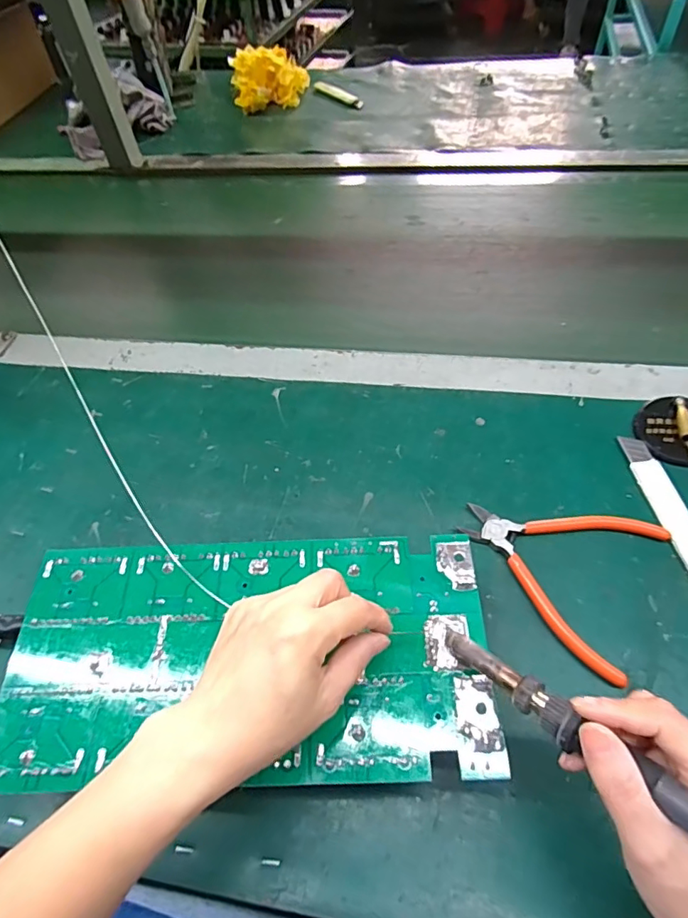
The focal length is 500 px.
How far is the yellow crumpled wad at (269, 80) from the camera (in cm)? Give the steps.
Edges: (230, 80), (310, 80)
Physical size ≈ 14.8 cm
Size in pixels = 310 - 230 = 80 px
Distance = focal length · physical size / size in pixels = 500 · 14.8 / 80 = 92.5 cm
